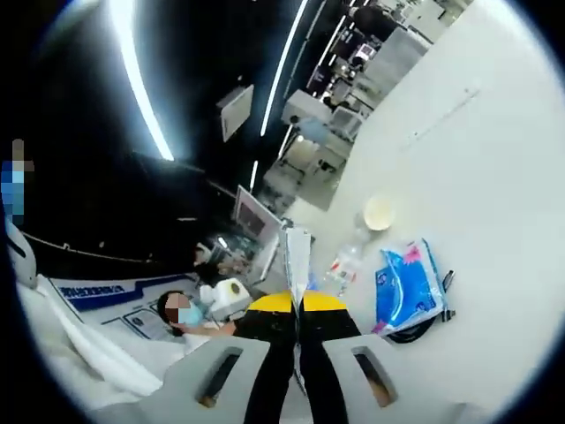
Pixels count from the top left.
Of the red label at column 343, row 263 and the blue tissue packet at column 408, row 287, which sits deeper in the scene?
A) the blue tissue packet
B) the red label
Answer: B) the red label
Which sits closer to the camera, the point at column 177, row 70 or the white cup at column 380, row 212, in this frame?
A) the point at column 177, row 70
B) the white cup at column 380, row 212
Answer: B) the white cup at column 380, row 212
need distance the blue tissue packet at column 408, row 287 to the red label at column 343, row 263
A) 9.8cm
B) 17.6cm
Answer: B) 17.6cm
